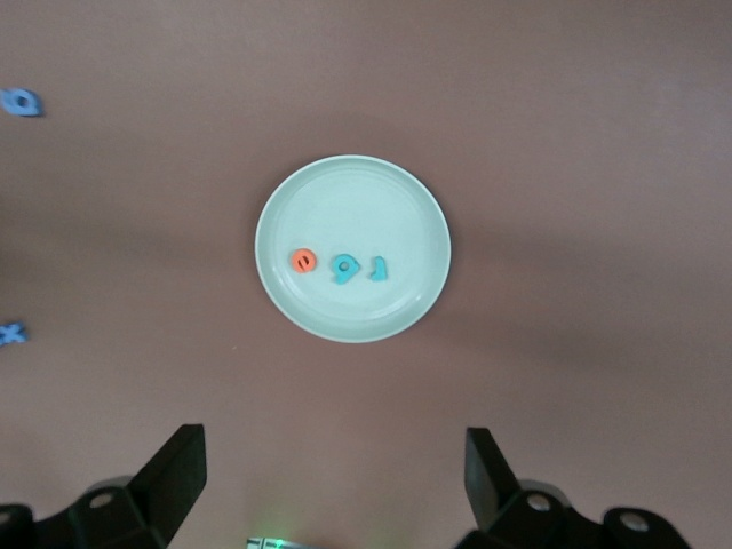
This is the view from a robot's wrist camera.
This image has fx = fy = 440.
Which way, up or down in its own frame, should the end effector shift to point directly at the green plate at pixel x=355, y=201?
Up.
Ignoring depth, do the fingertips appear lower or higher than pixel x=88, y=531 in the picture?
Higher.
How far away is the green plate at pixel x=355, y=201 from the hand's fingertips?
Approximately 32.0cm.
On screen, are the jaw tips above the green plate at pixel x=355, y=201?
No.
